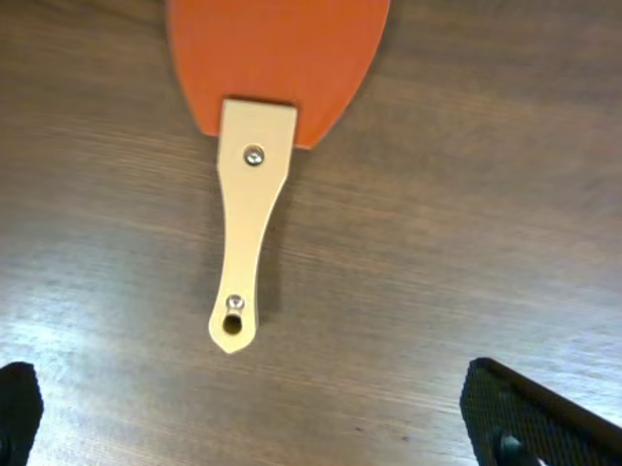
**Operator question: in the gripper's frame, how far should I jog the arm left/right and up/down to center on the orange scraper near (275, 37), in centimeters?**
1.0 centimeters to the right, then 6.0 centimeters up

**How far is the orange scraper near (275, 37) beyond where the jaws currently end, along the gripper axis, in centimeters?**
14.6 centimeters

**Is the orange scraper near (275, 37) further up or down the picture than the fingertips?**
Up

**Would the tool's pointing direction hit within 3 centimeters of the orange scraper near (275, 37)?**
No

